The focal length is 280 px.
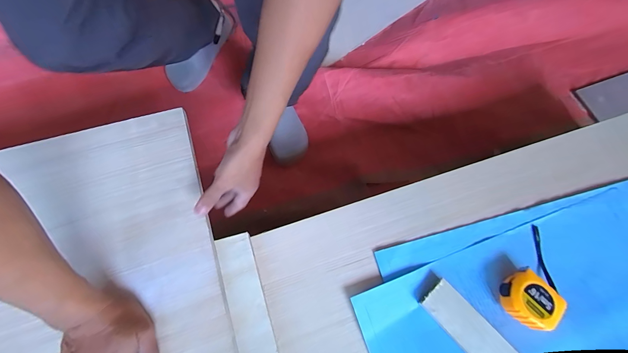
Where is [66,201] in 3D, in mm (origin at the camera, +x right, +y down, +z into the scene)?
(-349, 36, 399)

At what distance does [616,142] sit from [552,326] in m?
0.398

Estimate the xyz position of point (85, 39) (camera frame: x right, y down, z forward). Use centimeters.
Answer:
(-34.2, -20.6, 42.4)

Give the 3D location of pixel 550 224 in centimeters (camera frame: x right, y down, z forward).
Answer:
(38.3, 7.8, 45.9)

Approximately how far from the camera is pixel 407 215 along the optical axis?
1.527 feet

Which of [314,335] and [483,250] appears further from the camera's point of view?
[483,250]

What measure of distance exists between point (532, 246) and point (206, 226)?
1.659 feet

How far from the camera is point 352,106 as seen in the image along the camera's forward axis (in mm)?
755

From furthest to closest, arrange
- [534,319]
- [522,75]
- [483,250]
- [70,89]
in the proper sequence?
1. [522,75]
2. [70,89]
3. [483,250]
4. [534,319]

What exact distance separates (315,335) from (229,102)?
67.3cm

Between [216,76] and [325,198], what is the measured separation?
0.488 metres

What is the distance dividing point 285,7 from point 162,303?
38.4 cm

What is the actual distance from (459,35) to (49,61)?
0.958 metres

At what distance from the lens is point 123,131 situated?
45.0 centimetres

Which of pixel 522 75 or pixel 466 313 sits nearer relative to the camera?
pixel 466 313

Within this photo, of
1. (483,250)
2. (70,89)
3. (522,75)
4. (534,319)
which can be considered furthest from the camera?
(522,75)

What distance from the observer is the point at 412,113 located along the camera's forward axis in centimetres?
73.3

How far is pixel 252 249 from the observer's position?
42.6cm

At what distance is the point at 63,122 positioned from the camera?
2.345ft

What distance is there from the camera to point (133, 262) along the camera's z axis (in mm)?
382

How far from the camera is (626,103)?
742mm

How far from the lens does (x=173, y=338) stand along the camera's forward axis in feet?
1.169
